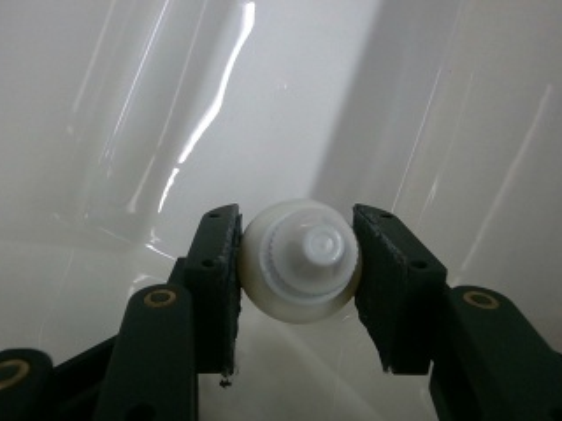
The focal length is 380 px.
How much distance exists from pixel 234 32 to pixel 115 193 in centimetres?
10.8

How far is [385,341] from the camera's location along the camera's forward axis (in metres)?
0.08

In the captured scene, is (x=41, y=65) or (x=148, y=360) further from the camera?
(x=41, y=65)

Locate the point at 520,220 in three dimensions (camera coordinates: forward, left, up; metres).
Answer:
(0.196, -0.120, -0.005)

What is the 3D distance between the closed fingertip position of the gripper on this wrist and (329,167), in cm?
9.3

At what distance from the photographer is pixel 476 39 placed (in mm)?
207

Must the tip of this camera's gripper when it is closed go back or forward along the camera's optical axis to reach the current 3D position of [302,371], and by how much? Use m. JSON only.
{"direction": "forward", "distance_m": 0.075}

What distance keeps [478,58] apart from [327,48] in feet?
0.26

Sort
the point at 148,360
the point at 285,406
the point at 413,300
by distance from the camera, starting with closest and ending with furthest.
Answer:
the point at 148,360
the point at 413,300
the point at 285,406

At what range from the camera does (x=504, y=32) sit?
0.21m

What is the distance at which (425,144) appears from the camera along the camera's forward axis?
0.655ft

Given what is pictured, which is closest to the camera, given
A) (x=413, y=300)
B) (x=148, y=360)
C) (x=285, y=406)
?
(x=148, y=360)

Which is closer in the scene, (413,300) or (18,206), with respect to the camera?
(413,300)

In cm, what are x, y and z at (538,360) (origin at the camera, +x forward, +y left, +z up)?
(5.5, -3.6, -2.1)

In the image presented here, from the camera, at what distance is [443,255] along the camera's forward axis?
0.19 meters

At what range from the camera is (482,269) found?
0.633ft

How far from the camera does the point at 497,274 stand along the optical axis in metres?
0.19

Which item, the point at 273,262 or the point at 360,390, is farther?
the point at 360,390

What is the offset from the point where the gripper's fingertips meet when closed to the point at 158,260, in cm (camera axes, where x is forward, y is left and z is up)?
(8.2, 6.8, -1.8)

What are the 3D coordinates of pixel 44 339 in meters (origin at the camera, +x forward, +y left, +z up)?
(0.192, 0.123, -0.067)

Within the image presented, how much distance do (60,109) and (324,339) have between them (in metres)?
0.19

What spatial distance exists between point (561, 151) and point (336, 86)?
0.12m

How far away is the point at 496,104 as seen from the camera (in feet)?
0.67

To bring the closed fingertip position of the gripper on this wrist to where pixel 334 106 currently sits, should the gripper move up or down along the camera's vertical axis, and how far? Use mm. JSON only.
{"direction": "up", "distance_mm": 62}

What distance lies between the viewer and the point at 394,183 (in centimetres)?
19.9

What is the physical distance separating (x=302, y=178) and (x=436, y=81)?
8.8 centimetres

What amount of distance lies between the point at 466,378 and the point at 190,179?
164 mm
